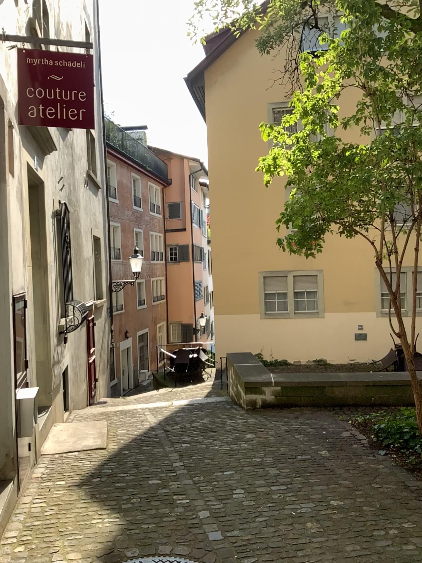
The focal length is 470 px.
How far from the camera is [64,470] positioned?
4102 millimetres

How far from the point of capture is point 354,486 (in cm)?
365

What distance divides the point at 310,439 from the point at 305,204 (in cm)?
244

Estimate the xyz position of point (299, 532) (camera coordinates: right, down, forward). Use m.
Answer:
(0.54, 1.55, 2.90)

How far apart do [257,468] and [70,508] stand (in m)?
1.59

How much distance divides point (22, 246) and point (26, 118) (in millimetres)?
1069

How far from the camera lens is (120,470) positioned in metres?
4.07

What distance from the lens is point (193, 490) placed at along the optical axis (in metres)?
3.62

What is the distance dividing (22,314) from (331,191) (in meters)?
2.88

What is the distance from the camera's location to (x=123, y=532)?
293 centimetres

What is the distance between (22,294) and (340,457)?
3.14m

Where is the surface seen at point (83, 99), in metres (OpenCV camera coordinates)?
(-0.80, -1.12, 2.92)

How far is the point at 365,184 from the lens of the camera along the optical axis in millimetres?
3904

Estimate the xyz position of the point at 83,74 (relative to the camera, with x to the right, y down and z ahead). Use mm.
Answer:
(-799, -1277, 2934)

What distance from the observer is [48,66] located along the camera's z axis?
289cm

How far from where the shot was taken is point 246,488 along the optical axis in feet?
11.9

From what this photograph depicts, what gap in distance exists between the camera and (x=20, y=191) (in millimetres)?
3574
